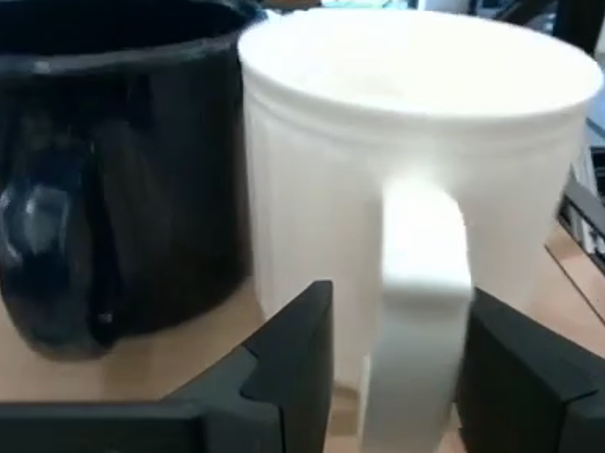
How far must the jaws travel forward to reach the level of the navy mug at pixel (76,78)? Roughly 1.6 cm
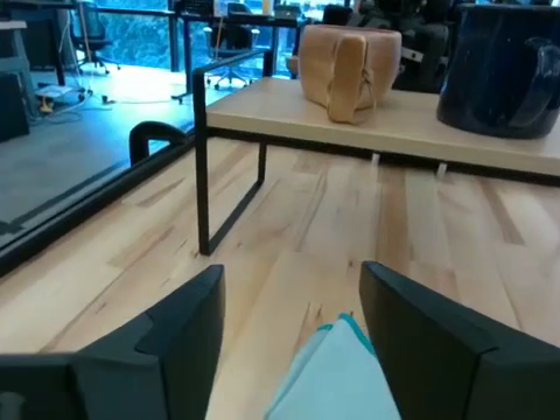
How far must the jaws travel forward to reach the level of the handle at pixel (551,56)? Roughly 16.3 cm
